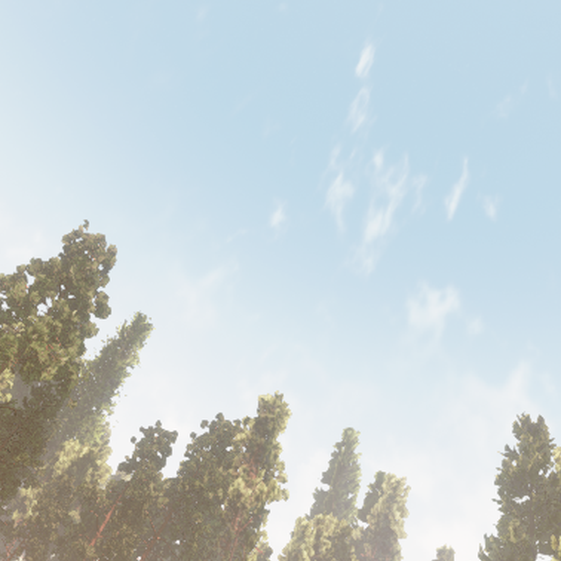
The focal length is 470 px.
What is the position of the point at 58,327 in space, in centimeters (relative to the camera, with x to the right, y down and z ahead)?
(-3125, 693, 6532)

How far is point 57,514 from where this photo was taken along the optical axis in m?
69.6

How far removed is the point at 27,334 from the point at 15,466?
60.5ft

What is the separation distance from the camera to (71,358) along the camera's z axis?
65460mm

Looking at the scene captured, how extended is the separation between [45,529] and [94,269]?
39592 millimetres

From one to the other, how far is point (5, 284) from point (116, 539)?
42.6 m

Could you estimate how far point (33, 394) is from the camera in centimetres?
6739

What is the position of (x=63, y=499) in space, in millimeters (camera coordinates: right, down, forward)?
(-34132, 34591, 71122)

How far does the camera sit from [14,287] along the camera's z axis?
65869 millimetres

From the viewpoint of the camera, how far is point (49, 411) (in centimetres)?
6614

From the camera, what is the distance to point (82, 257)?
245 feet

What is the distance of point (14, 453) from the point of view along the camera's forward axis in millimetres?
62170

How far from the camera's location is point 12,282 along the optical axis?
2599 inches

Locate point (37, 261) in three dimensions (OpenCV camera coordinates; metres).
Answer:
(-36.89, -2.38, 71.09)

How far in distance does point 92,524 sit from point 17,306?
38.7m

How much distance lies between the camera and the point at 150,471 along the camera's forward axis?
75.2 meters
